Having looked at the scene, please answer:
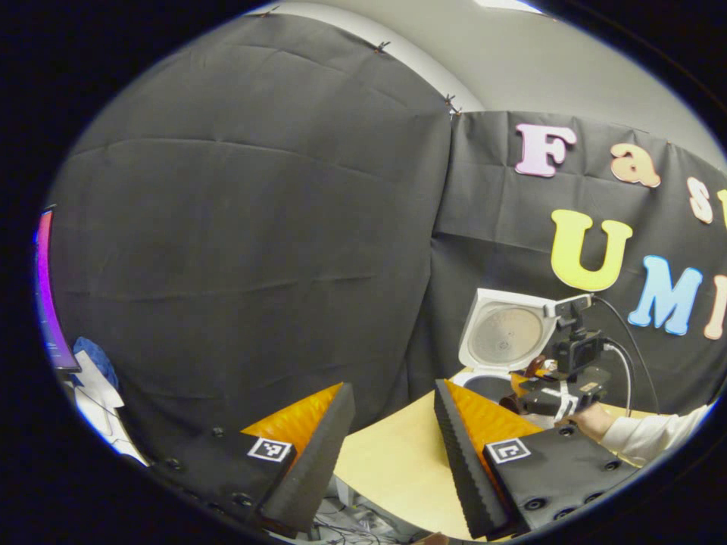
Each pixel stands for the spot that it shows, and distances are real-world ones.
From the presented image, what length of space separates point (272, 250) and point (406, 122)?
844 millimetres

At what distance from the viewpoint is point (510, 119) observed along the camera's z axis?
873 millimetres

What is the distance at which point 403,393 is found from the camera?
3.859 feet

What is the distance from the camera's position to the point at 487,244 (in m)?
0.960

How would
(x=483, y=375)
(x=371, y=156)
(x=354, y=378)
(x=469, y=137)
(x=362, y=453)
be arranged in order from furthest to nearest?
1. (x=469, y=137)
2. (x=354, y=378)
3. (x=371, y=156)
4. (x=483, y=375)
5. (x=362, y=453)

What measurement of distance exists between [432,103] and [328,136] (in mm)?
803

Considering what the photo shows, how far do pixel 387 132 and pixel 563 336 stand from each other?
3.879 feet

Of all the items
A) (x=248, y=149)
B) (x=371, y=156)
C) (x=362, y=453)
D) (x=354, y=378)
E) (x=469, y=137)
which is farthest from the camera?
(x=469, y=137)

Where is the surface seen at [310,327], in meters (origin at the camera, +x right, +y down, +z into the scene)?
(-0.178, 0.204, 0.770)

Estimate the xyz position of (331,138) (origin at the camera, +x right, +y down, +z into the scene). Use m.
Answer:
(-0.118, -0.486, 0.660)

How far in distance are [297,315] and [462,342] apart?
49.6 cm

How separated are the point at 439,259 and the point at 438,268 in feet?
0.166

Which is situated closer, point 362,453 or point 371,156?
point 362,453

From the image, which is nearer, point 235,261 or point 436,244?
point 235,261

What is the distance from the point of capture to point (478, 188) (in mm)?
1010

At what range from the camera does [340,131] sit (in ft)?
2.209

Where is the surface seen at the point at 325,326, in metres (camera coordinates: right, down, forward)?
(-0.135, 0.210, 0.810)

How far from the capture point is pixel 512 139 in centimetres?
88.1

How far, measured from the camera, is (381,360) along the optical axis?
3.358 feet

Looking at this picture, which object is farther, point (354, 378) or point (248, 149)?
point (354, 378)

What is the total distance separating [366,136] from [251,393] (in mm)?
1069

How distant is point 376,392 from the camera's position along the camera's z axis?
104.1 centimetres

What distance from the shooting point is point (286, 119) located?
0.542 m
